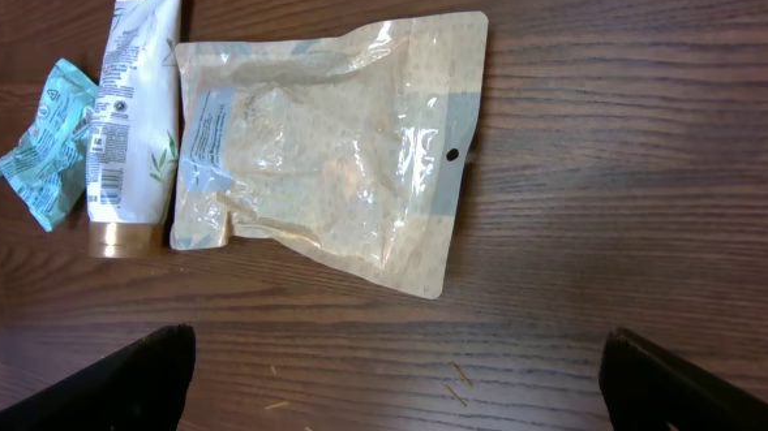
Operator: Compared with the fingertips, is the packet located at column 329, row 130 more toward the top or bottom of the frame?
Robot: The packet located at column 329, row 130 is nearer the top of the frame than the fingertips.
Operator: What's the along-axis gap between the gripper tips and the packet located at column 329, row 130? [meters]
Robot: Looks like 0.191 m.
